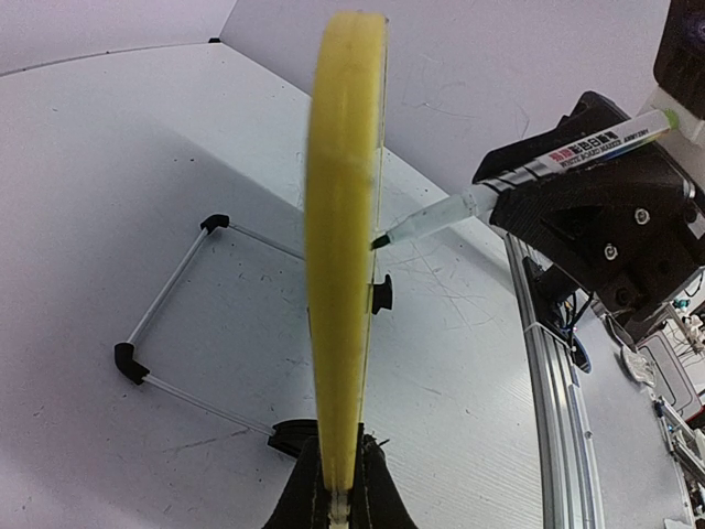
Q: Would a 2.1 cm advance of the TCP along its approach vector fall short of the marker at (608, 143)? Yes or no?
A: Yes.
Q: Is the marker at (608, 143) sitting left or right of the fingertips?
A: Right, I think.
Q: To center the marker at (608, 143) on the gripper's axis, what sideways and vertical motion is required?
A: Shift 9.3 cm to the right and 7.8 cm up.
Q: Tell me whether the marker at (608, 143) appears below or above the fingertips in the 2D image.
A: In the 2D image, the marker at (608, 143) is above the fingertips.
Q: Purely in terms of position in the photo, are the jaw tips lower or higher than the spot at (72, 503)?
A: In the photo, the jaw tips appear higher than the spot at (72, 503).
